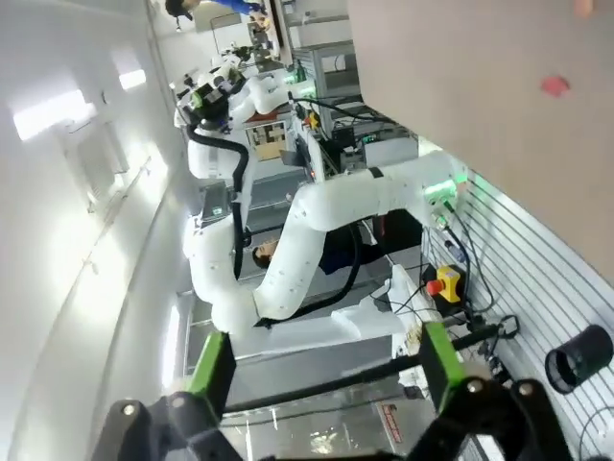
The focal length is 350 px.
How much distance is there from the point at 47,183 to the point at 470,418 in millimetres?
2614

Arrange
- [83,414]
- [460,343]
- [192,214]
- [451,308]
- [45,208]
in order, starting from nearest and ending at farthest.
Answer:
[460,343] → [451,308] → [83,414] → [45,208] → [192,214]

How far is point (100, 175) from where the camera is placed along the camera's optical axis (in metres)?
2.646

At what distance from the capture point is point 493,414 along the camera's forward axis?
8.1 centimetres

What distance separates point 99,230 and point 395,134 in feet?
7.924

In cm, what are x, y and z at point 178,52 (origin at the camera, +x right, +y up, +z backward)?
(-202.7, 290.9, -462.1)

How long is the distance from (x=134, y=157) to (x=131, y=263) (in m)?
1.297

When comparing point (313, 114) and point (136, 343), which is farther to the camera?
point (136, 343)

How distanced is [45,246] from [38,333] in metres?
0.576

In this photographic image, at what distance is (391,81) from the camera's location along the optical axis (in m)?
0.677

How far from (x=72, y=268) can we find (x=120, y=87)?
235.7 centimetres

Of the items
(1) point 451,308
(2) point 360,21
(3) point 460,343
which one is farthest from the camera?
(1) point 451,308

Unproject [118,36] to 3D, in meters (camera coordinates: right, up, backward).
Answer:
(-2.341, 2.476, -3.294)

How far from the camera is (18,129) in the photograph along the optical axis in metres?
1.590

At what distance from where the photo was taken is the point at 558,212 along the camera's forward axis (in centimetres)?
31.8

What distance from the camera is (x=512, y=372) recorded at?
0.676m

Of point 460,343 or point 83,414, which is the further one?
point 83,414

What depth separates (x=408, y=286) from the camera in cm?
101.9

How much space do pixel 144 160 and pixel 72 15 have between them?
1930mm

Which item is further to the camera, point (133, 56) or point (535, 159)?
point (133, 56)

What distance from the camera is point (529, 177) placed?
0.356m

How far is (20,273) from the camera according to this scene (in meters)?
1.489

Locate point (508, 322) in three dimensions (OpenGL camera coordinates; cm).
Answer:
(44.1, -18.6, -65.1)
